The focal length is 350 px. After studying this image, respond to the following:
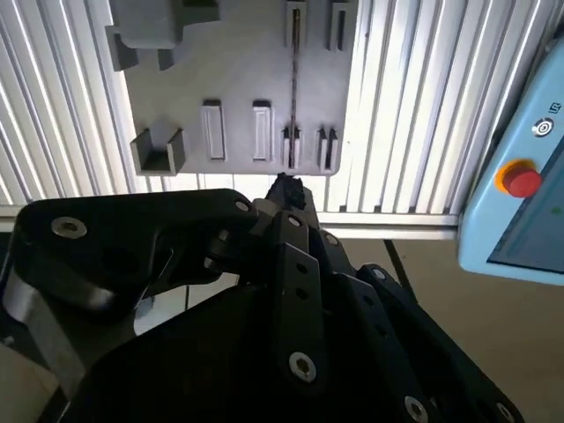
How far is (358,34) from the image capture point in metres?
0.305

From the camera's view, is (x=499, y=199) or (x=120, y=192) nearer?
(x=499, y=199)

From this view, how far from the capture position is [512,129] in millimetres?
318

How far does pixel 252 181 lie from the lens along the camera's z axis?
38.1 centimetres

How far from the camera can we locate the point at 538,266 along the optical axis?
1.310ft

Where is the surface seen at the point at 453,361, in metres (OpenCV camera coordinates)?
(0.042, 0.037, 0.085)

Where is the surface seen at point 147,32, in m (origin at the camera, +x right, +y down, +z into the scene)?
(-0.068, -0.091, 0.177)

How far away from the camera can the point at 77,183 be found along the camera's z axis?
1.259 feet

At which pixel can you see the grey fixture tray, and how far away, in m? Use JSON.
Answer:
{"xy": [239, 79], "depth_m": 0.318}

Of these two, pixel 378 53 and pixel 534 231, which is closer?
pixel 378 53

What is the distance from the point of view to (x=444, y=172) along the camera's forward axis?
1.219 ft

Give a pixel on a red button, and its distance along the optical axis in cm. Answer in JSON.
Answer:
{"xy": [523, 181], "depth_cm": 32.1}

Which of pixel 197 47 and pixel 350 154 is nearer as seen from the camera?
pixel 197 47

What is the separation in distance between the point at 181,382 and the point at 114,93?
1.115ft

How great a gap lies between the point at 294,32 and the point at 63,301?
0.914 feet

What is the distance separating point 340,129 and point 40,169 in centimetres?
32.2

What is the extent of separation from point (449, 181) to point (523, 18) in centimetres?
15.6

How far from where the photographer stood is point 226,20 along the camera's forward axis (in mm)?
294

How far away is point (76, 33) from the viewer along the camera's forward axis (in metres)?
0.305
